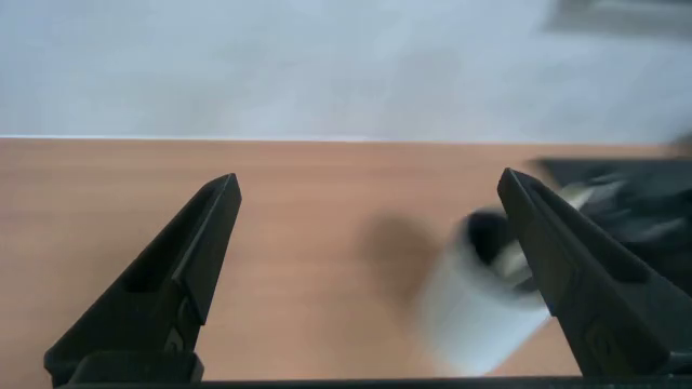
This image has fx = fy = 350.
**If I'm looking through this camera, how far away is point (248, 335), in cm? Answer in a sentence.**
The estimated depth of point (248, 335) from the camera is 52.4 cm.

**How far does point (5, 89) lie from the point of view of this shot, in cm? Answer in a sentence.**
The distance from the camera to point (5, 89) is 71.3 cm.

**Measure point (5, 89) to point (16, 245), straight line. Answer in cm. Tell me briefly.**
Straight-line distance, point (5, 89) to point (16, 245): 37.5 cm.

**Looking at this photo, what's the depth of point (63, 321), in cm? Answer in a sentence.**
Along the camera's viewing axis, point (63, 321) is 49.4 cm out.

